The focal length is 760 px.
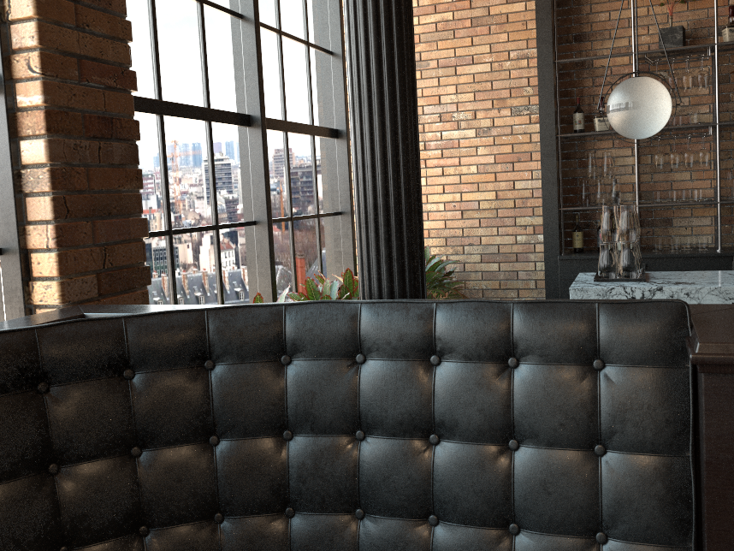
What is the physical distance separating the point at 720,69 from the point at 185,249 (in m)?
4.47

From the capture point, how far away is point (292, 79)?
4490 millimetres

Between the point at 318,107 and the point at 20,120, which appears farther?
the point at 318,107

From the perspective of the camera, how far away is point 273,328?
1790 millimetres

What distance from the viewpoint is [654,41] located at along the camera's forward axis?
5.88 metres

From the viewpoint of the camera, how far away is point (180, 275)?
11.1ft

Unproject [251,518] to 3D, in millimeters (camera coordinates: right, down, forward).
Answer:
(-263, 554, 1752)

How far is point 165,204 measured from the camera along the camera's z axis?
3.28 m

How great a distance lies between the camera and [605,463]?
1561mm

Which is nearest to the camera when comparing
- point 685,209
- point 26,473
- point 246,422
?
point 26,473

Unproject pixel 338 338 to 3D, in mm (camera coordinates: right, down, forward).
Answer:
(-67, 146, 1766)

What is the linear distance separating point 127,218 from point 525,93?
13.0 ft

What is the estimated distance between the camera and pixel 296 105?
4.54 metres

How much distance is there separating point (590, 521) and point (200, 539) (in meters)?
0.85

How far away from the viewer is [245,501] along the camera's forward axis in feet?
5.74

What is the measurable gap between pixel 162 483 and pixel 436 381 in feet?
2.15

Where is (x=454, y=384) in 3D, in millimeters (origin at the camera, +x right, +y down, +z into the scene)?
(192, 239, 1670)

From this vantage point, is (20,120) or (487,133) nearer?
(20,120)

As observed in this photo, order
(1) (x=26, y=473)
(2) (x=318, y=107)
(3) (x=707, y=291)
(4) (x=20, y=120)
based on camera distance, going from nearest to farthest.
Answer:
1. (1) (x=26, y=473)
2. (4) (x=20, y=120)
3. (3) (x=707, y=291)
4. (2) (x=318, y=107)

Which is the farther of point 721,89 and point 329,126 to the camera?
point 721,89

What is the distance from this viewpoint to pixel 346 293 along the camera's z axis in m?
3.98

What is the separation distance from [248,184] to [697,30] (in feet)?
12.8

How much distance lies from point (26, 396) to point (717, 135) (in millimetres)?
5225
